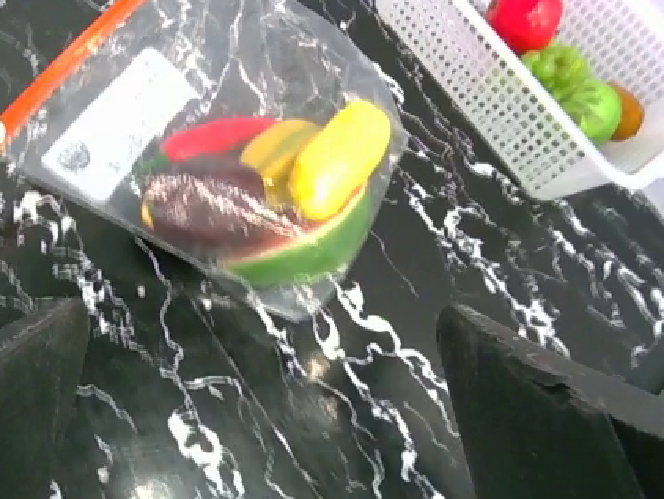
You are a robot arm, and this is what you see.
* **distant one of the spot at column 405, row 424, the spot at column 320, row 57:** spot at column 320, row 57
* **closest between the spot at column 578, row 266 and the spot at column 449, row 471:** spot at column 449, row 471
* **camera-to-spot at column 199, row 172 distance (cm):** 42.5
